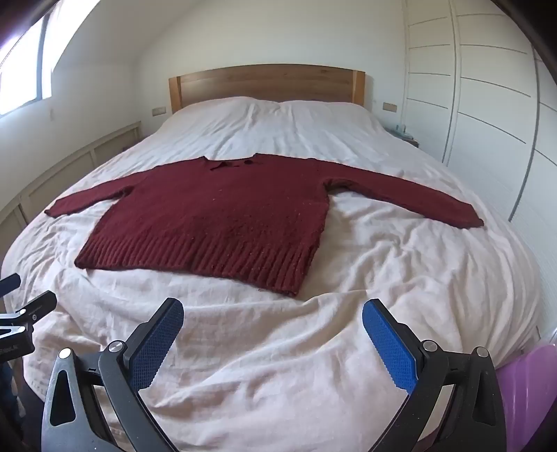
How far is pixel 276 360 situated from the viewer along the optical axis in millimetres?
188

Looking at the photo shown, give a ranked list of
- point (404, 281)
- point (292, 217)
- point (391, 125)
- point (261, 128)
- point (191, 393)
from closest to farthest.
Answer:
point (191, 393) < point (404, 281) < point (292, 217) < point (261, 128) < point (391, 125)

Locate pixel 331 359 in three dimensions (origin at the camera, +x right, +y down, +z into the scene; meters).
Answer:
(0.058, 0.124, 0.186)

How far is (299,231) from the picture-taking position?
0.34 meters

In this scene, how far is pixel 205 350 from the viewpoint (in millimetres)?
192

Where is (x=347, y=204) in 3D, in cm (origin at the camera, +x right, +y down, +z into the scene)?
(14.5, -6.5, 40.9)

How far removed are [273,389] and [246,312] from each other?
94mm

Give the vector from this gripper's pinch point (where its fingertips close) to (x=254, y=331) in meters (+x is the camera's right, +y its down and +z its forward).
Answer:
(-0.022, 0.065, 0.085)

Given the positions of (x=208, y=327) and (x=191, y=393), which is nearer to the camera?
(x=191, y=393)

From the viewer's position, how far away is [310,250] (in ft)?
0.98

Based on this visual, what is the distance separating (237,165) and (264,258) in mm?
363

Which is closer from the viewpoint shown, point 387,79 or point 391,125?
point 387,79

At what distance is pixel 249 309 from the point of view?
0.769 ft

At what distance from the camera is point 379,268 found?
0.926ft

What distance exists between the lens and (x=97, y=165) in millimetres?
1222

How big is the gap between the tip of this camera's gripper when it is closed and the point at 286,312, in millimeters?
117

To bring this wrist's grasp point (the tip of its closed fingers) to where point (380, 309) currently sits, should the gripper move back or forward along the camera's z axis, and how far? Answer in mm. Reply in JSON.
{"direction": "back", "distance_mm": 36}

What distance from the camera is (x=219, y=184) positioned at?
458 millimetres

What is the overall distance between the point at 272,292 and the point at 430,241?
0.989 ft

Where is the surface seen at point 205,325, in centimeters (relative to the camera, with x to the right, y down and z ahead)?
(-7.7, 9.9, 21.6)

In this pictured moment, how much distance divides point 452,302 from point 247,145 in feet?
2.48

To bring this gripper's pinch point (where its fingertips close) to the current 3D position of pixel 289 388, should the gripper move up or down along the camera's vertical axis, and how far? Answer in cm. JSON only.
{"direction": "down", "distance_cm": 10.6}

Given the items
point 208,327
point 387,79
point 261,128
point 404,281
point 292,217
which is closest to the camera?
point 208,327

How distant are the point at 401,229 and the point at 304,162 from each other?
0.30m

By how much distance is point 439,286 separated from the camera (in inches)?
9.54

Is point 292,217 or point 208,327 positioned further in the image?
point 292,217

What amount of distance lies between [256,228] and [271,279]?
103 millimetres
